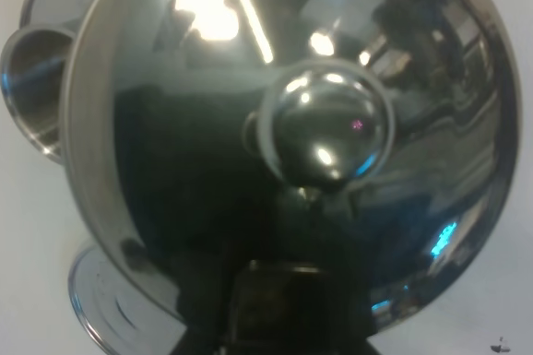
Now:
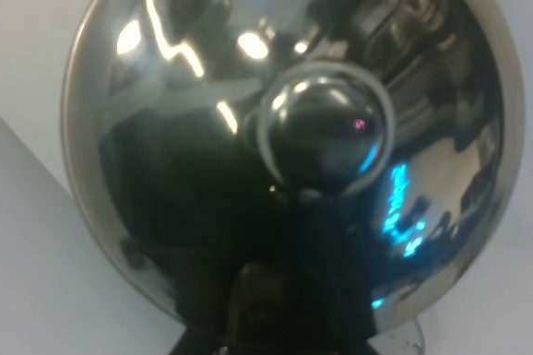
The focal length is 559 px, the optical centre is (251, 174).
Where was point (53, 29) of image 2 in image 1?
out of view
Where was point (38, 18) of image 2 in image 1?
out of view
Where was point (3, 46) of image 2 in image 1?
out of view
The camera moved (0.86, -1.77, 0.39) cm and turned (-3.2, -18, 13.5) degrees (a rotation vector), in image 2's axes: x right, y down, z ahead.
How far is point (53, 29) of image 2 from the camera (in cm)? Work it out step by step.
Same point in image 1: out of view, so can't triangulate
Depth by eye ≈ 28.1 cm
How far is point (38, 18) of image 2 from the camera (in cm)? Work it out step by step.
Same point in image 1: out of view, so can't triangulate
Depth by eye ≈ 28.1 cm
